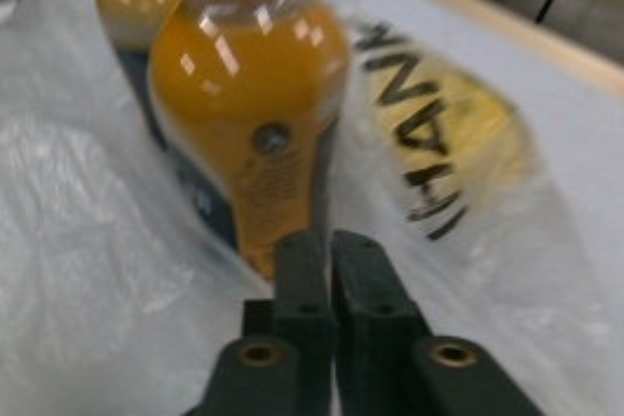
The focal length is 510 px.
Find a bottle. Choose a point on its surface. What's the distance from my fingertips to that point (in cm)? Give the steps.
Where the fingertips would meet: at (318, 271), depth ≈ 11.2 cm
Bottle: at (249, 50), depth ≈ 13.0 cm
Ahead = object depth - fingertip depth = 13.0 - 11.2 = 1.8 cm
Right of the fingertips ≈ -1.6 cm
Down from the fingertips ≈ -5.5 cm
Straight-line distance = sqrt(ahead^2 + right^2 + down^2) = sqrt(1.8^2 + (-1.6)^2 + (-5.5)^2) = 6.0 cm
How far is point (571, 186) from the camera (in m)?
0.282
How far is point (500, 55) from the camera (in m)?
0.373
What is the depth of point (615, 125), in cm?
31.5
